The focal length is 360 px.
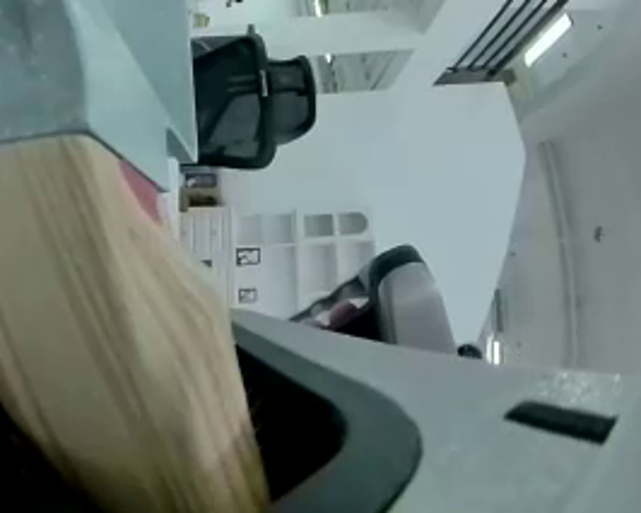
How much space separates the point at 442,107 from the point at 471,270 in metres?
1.529

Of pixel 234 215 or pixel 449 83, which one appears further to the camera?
pixel 449 83

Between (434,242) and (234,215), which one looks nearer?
(234,215)

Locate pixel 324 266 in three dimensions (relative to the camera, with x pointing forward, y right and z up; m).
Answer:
(3.106, 0.030, -0.077)

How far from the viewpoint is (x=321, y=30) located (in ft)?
7.897

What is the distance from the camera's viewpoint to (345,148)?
129.83 inches

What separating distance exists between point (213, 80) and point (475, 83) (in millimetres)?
3392

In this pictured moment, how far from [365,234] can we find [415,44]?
1.557 metres

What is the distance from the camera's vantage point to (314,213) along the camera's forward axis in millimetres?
3177

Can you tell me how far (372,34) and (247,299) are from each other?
2282 mm

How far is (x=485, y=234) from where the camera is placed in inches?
141.76

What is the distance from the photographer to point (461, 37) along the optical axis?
259.0 centimetres

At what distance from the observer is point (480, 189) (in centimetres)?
359.2

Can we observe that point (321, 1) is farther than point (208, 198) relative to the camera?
Yes

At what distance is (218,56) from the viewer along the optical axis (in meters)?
1.105

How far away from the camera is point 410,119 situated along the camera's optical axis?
3.446 metres

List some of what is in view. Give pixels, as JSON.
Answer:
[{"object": "wooden handle", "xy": [107, 348]}]

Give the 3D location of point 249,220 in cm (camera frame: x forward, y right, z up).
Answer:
(299.6, -56.5, 28.2)
